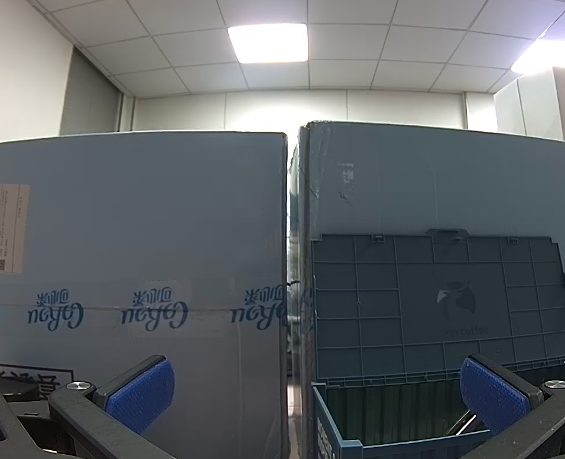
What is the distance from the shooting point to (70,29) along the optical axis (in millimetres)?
2842

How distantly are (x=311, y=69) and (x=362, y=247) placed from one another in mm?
3734

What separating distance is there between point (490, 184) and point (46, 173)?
0.355 meters

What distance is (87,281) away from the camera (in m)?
0.320

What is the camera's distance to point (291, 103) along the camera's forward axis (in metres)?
4.175

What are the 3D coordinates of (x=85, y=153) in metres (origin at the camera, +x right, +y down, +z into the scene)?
(-0.159, -0.062, 0.327)

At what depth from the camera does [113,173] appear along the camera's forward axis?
1.075 feet

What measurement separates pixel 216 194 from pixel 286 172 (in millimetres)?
56

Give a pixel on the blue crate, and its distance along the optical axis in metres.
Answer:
(435, 440), 0.159 metres

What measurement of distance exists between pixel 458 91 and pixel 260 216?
430.7cm

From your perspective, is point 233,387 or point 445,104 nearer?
point 233,387

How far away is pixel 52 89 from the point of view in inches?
113.05

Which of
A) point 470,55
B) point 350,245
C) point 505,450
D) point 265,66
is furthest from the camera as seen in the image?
point 265,66

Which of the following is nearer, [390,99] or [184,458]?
[184,458]

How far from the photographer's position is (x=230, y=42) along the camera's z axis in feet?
10.780

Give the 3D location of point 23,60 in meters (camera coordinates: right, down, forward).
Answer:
(-1.773, -1.154, 2.461)

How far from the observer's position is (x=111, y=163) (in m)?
0.328

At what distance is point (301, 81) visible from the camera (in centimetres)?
400.5
